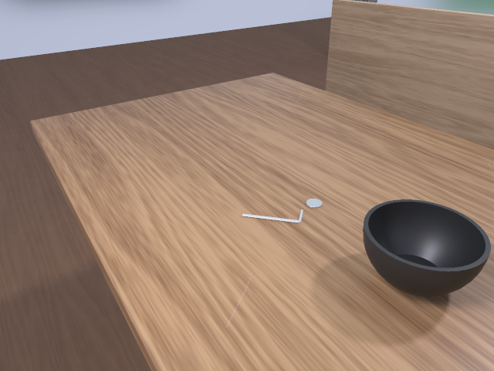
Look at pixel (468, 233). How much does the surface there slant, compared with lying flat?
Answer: 82 deg
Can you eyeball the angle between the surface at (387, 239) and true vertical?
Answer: 34 deg
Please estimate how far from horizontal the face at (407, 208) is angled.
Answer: 85 deg
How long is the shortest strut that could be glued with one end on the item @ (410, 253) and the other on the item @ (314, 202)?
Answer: 92 mm
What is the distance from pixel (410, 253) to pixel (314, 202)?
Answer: 125 mm
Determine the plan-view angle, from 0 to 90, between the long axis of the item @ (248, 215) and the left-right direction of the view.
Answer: 14 deg
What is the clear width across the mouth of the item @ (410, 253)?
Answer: 93 mm
